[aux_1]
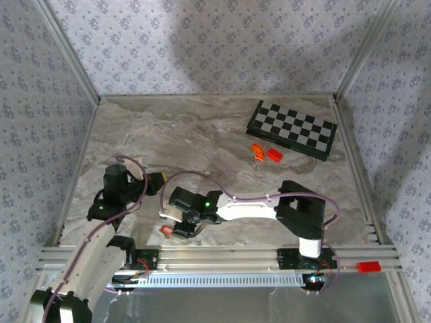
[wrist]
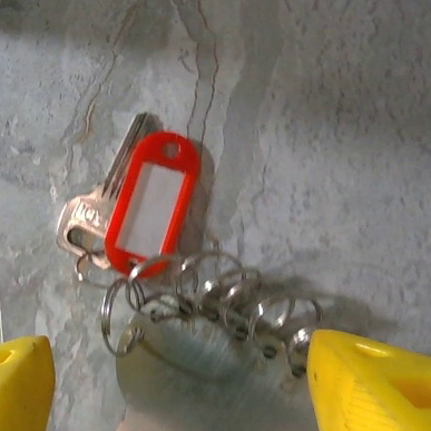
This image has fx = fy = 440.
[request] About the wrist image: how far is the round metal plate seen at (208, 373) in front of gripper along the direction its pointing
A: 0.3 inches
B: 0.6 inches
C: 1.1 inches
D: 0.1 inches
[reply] C
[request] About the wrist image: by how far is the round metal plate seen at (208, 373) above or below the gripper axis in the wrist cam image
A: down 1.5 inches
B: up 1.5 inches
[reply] A
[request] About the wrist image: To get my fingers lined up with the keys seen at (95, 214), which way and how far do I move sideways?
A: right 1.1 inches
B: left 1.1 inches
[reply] B
